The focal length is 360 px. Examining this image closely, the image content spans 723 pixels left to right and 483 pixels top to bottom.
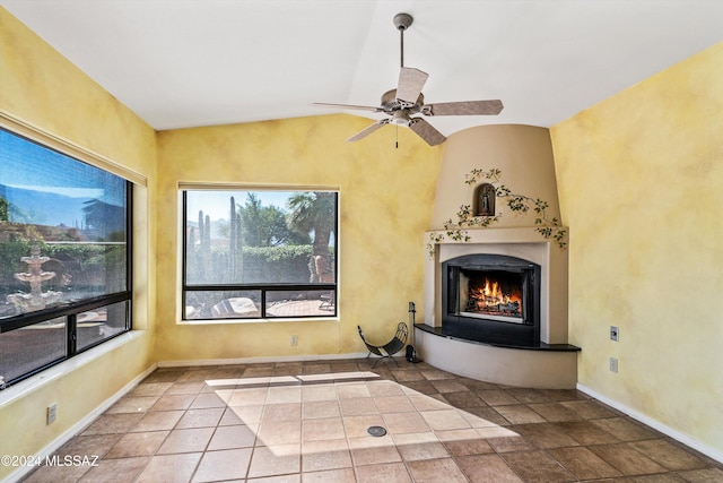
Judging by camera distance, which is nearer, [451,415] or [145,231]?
[451,415]

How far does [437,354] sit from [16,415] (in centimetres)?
351

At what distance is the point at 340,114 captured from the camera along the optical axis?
4387 mm

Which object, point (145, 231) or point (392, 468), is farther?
point (145, 231)

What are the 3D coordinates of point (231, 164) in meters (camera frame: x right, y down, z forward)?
(-1.51, -0.89, 4.18)

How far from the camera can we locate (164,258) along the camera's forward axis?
4113 mm

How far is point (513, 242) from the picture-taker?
3.75m

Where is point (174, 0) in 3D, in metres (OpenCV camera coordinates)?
(-1.04, -1.34, 2.02)

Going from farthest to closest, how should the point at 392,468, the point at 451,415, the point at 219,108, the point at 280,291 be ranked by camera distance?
the point at 280,291, the point at 219,108, the point at 451,415, the point at 392,468

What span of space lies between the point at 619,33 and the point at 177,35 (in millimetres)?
2869

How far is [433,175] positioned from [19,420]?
4.21 metres

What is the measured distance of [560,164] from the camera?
3752mm

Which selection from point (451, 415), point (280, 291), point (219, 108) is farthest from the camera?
point (280, 291)

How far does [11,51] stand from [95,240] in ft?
5.21

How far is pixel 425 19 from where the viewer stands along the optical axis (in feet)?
7.73

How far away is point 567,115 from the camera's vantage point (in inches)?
140

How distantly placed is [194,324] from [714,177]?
189 inches

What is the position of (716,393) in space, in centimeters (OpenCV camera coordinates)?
(234, 100, 238)

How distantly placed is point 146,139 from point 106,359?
2.19 metres

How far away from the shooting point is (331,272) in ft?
14.8

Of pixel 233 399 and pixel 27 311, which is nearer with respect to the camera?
pixel 27 311

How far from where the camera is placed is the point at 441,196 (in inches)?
171

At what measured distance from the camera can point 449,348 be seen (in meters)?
3.97
